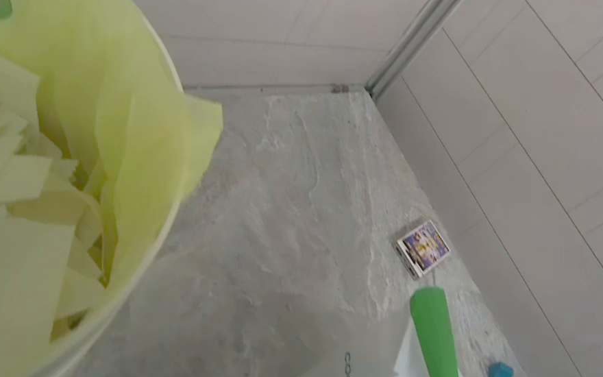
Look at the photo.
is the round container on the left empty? No, it has pale, paper-like pieces in it.
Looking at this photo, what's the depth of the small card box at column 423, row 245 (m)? 0.678m
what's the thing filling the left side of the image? It's a round bin with a yellow-green liner and pale paper-like pieces inside.
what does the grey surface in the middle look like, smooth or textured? It's textured, with uneven, streaky ridges and lighter marks across it.
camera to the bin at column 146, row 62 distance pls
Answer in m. 0.251m
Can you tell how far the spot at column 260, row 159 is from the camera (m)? 0.646m
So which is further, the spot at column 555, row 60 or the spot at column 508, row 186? the spot at column 508, row 186
